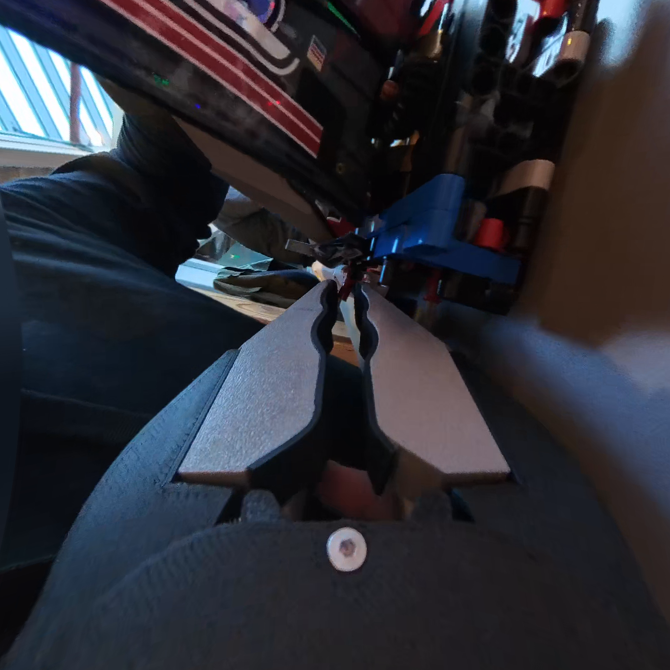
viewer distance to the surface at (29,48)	158 in
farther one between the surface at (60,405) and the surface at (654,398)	The surface at (60,405)
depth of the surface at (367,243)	5 in
